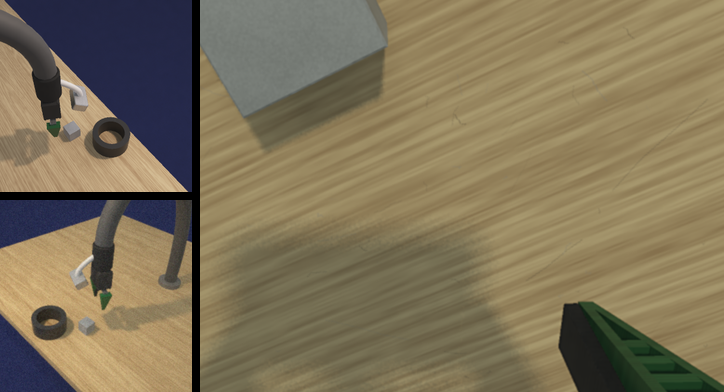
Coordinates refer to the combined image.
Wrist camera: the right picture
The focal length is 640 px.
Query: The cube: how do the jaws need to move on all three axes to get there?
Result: Approximately 2.0 centimeters to the left, 4.1 centimeters up and 5.0 centimeters forward.
